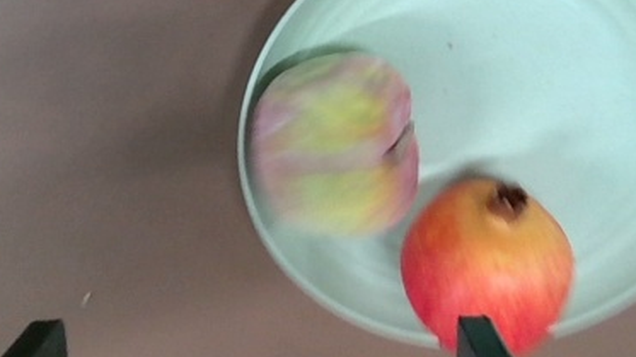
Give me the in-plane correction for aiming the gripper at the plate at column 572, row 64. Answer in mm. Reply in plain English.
Needs 134 millimetres right and 54 millimetres up to point at the plate.
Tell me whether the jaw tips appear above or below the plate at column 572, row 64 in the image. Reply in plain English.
The jaw tips appear below the plate at column 572, row 64 in the image.
